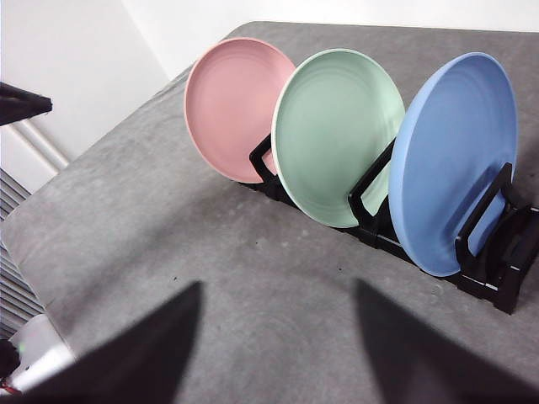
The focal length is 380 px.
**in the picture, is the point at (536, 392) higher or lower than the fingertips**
In the picture, the point at (536, 392) appears lower than the fingertips.

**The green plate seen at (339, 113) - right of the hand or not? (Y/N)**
Y

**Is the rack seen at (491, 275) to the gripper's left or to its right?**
The answer is right.

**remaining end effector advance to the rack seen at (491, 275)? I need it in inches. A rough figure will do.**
Looks like 8 in.

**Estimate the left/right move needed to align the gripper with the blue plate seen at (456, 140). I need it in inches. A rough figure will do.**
That's 7 in right.

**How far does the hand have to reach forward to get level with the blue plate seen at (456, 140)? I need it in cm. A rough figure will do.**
About 26 cm along the axis.

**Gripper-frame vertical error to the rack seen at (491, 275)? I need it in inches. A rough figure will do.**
It's 5 in down in the gripper's frame.

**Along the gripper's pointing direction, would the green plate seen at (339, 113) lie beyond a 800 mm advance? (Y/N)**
N

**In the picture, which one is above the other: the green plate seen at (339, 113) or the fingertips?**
The green plate seen at (339, 113) appears above the fingertips in the picture.

